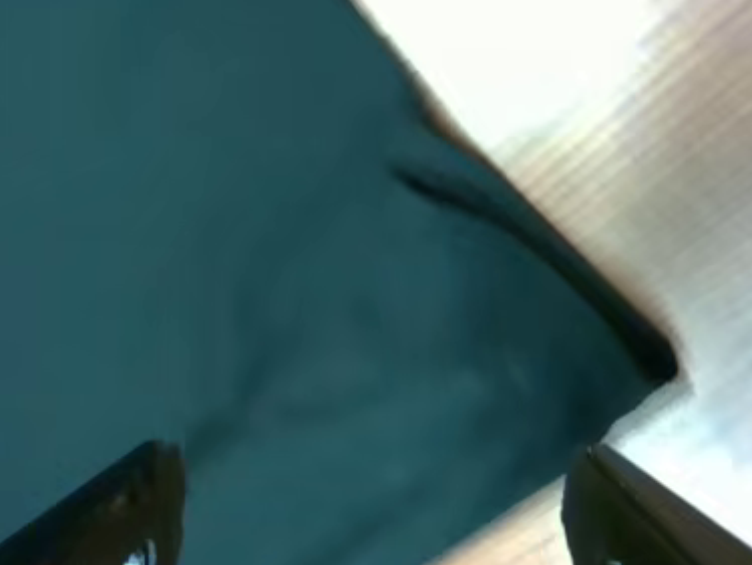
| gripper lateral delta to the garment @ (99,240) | left: 4.3 in |
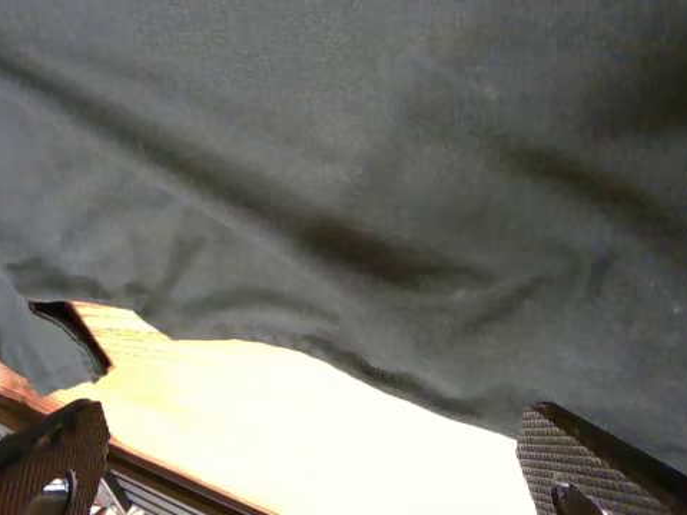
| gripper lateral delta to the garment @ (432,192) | right: 1.6 in |
